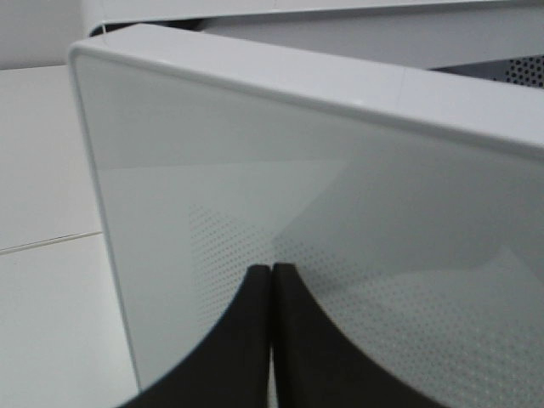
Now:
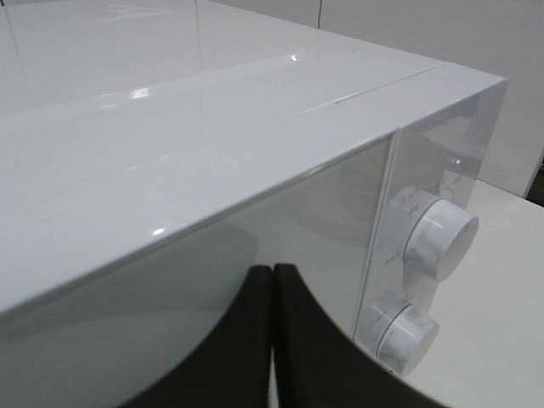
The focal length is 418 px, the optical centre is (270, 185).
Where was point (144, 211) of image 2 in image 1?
out of view
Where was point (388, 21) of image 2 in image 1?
out of view
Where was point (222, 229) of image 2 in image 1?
out of view
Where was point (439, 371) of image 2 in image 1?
out of view
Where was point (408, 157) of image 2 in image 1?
out of view
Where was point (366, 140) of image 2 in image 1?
out of view
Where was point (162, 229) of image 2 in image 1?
out of view
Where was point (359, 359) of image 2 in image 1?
on the gripper
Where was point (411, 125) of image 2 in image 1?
out of view
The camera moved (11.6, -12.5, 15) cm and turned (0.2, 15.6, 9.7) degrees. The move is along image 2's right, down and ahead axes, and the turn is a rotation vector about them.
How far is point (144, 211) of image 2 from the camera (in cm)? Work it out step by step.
Same point in image 1: out of view, so can't triangulate
Estimated depth ≈ 9.7 cm
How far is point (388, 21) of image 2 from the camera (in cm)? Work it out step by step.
Same point in image 1: out of view, so can't triangulate
Estimated depth ≈ 63.0 cm
